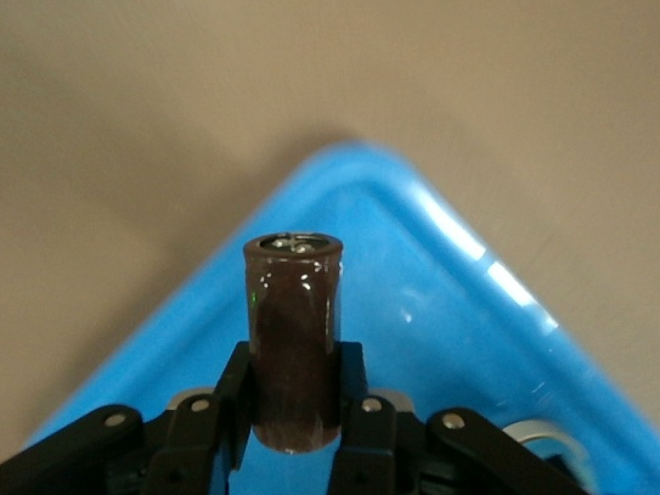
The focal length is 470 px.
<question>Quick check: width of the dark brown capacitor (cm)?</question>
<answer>2.4</answer>
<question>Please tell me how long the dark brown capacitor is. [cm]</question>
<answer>6.2</answer>
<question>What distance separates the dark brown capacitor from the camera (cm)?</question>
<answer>12.3</answer>
